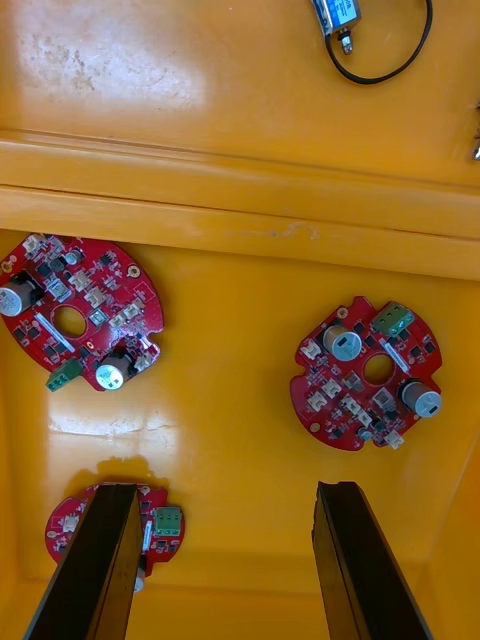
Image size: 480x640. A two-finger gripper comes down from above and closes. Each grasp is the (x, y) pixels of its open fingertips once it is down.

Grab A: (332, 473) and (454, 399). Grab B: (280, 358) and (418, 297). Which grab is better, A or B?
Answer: B

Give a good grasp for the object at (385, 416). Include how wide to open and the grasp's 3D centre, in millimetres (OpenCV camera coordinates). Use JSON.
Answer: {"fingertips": [[277, 392], [410, 301]], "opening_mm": 90, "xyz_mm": [63, 22, 222]}

